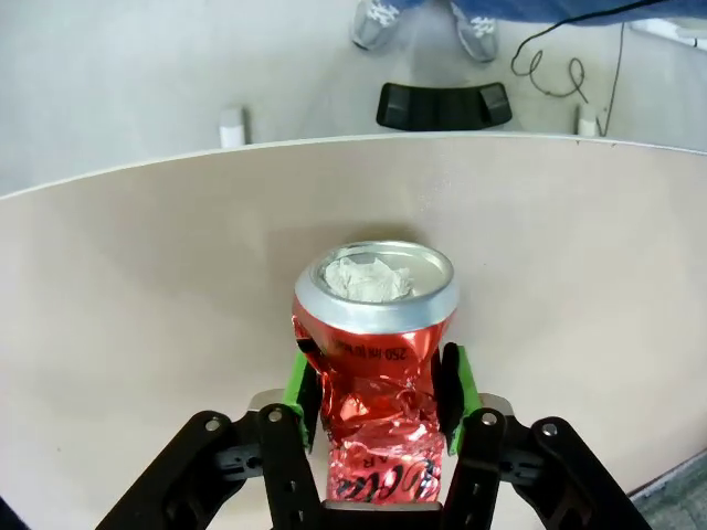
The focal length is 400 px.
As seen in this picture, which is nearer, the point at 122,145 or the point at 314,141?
the point at 314,141

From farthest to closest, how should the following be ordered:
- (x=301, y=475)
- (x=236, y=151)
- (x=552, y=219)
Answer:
1. (x=552, y=219)
2. (x=236, y=151)
3. (x=301, y=475)

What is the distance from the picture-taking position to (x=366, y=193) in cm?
14.0

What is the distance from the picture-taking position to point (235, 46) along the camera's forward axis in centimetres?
84.6

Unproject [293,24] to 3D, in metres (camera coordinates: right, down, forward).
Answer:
(-0.146, -0.595, 0.836)

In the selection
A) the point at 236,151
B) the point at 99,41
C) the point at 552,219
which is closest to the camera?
the point at 236,151

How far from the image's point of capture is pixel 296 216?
14.0 cm

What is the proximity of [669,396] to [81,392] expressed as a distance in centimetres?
37.4

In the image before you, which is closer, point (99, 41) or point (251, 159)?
point (251, 159)

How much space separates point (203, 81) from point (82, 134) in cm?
38.3

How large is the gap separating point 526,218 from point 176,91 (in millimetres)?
987

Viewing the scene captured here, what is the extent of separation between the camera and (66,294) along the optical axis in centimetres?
14.2

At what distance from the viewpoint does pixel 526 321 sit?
0.557 feet

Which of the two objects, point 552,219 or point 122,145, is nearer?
point 552,219

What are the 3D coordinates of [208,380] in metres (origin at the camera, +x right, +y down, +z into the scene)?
(-0.064, 0.048, 0.165)

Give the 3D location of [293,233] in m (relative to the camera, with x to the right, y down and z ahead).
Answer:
(-0.022, -0.013, 0.142)

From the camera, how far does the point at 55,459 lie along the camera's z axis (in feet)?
0.599

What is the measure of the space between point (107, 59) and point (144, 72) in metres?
0.127

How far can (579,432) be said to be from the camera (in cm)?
21.2

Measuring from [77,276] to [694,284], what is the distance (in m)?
0.319

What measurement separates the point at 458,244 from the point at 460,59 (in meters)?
0.941

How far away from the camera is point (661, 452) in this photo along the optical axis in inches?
9.96

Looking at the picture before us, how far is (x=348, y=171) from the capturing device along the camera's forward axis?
0.136 m
